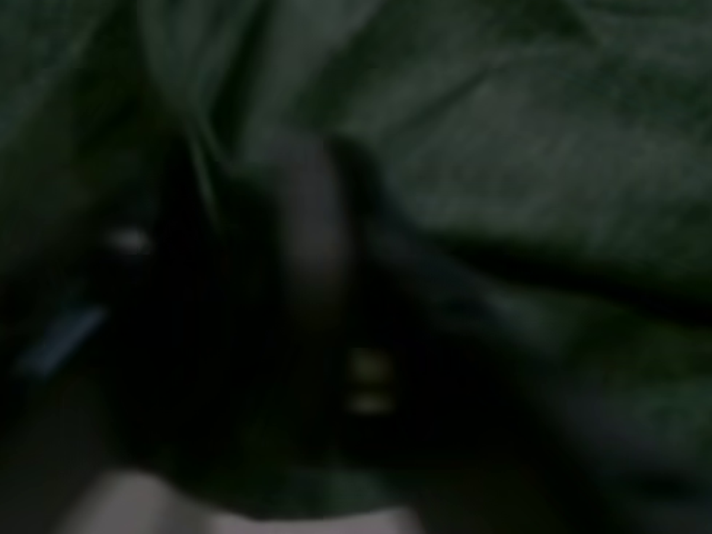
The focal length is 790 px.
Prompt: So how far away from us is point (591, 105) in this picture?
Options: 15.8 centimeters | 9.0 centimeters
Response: 15.8 centimeters

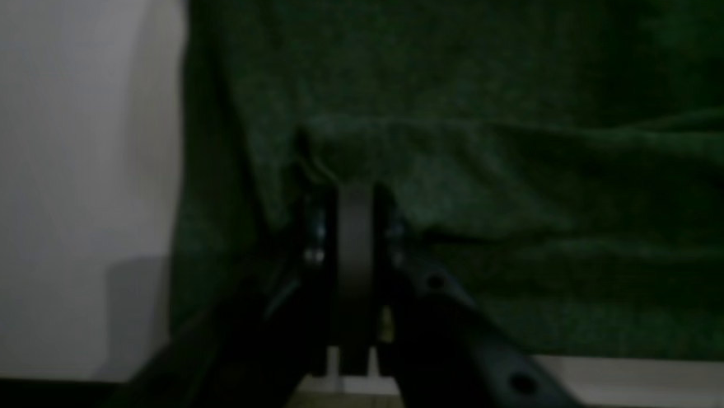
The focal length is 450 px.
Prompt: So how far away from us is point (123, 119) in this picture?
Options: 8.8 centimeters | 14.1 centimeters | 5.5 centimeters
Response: 14.1 centimeters

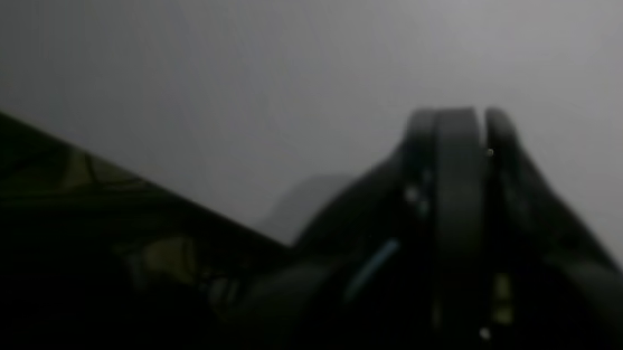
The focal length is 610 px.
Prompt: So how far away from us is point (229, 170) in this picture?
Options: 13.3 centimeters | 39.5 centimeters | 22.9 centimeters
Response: 22.9 centimeters

